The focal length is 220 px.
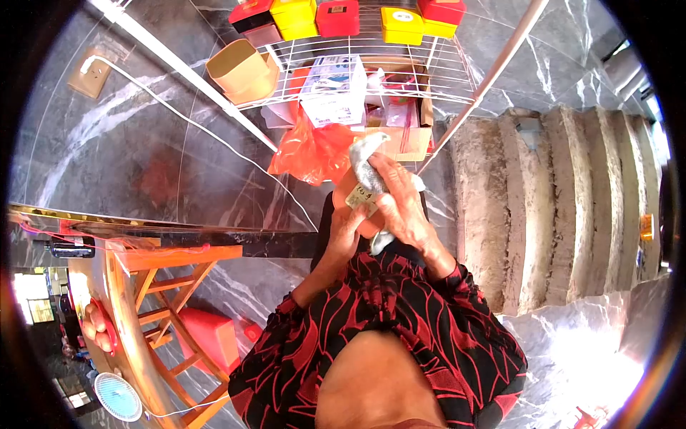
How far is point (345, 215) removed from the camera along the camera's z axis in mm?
368

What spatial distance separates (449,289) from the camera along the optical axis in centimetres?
36.0

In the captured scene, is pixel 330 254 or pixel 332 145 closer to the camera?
pixel 330 254

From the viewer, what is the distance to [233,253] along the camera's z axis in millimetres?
1144

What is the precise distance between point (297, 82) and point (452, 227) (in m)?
1.051

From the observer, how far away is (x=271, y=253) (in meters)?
1.237

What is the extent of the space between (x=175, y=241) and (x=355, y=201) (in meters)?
1.586

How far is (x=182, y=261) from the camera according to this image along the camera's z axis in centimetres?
76.2

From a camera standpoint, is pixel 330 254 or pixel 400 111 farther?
pixel 400 111

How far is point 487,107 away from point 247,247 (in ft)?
5.392

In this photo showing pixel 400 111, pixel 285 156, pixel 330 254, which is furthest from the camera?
pixel 400 111

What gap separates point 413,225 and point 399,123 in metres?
0.369

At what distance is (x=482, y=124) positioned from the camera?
104.9 cm

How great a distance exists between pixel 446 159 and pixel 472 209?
1.099 ft

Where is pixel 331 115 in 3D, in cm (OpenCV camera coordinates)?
(-2.6, -24.4, 49.9)

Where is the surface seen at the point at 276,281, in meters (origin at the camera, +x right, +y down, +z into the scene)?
(-0.374, 0.376, 1.163)

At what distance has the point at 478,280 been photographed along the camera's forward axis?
975 mm

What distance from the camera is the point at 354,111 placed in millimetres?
500

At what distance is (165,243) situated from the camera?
1.328 m

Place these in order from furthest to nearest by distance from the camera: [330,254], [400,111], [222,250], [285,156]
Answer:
[222,250]
[400,111]
[285,156]
[330,254]

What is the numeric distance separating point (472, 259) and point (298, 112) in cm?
105.2

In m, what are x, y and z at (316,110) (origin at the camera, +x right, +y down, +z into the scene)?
(-0.064, -0.258, 0.497)

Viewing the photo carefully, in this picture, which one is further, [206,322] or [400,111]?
[206,322]
